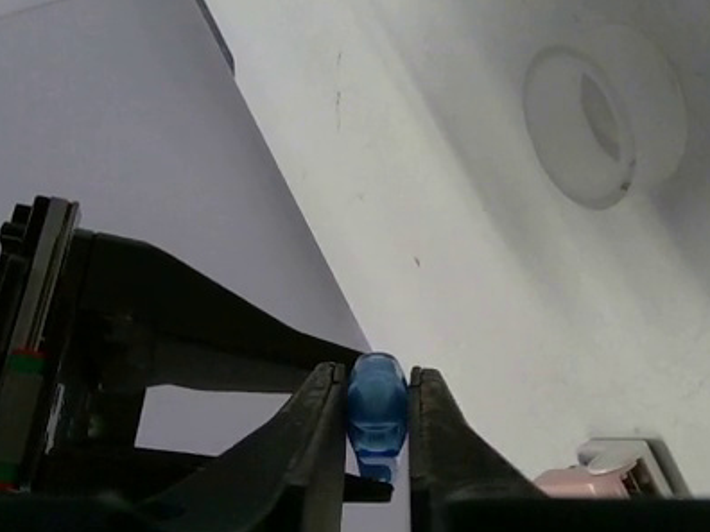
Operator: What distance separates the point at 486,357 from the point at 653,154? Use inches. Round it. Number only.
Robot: 8
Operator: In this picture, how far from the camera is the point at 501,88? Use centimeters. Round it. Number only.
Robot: 27
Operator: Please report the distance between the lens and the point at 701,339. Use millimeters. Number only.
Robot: 217
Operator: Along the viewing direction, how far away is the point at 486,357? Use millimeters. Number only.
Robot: 393
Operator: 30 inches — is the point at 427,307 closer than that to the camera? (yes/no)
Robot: yes
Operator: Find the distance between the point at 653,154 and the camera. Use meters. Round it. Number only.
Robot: 0.21
